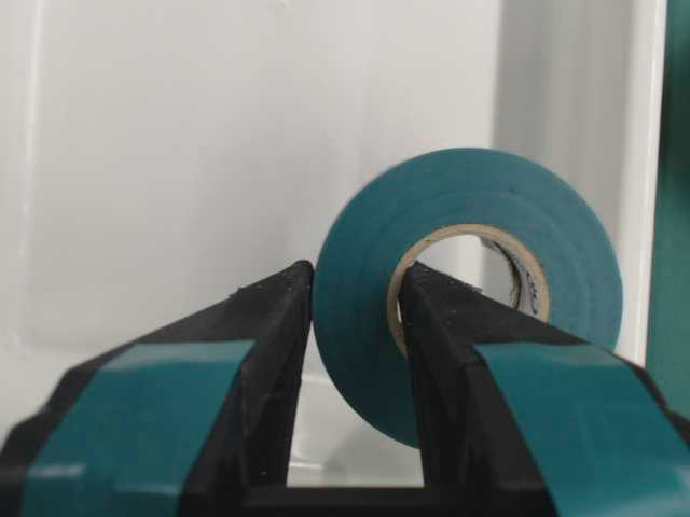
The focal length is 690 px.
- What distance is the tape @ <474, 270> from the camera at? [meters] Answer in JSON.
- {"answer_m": 0.220}
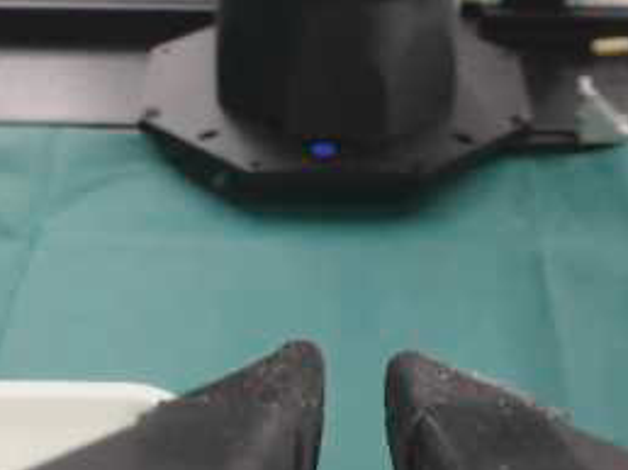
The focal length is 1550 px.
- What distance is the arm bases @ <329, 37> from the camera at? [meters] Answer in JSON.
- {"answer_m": 0.757}
